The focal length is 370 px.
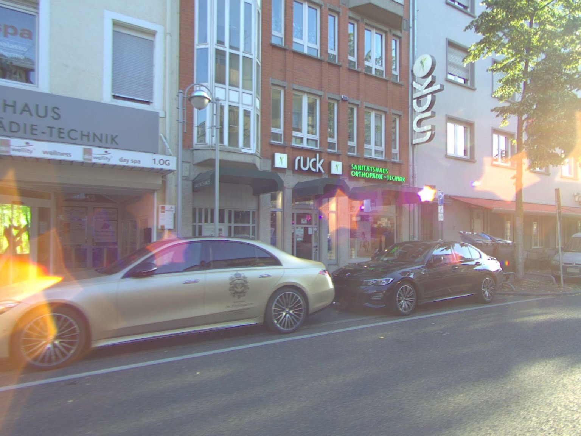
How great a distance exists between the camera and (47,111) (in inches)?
275

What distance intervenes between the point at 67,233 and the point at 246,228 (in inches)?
259

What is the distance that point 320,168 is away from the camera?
38.9 feet

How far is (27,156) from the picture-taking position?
23.8 ft

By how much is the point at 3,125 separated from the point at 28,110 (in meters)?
0.49

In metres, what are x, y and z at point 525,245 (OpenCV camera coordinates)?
(11.74, 1.34, 19.08)

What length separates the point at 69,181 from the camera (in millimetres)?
8060

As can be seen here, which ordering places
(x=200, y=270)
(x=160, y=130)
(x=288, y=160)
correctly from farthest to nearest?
(x=288, y=160), (x=160, y=130), (x=200, y=270)

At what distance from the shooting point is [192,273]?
5112 millimetres

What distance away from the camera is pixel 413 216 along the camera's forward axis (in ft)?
47.7

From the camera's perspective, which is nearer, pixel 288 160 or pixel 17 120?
pixel 17 120

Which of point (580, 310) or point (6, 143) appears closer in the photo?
point (6, 143)

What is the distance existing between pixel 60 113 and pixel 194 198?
363cm

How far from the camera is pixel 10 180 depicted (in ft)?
25.3

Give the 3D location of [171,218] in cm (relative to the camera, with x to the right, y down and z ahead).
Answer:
(-302, 2, 931)

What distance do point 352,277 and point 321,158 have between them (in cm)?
543

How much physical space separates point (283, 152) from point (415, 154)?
630cm

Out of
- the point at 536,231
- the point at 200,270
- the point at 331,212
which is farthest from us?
the point at 536,231

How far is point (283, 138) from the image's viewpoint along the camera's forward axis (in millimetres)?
11329

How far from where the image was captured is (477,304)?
322 inches

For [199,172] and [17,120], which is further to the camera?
[199,172]

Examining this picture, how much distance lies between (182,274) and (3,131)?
4619mm

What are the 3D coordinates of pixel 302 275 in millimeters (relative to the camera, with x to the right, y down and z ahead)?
(189, 908, 6104)
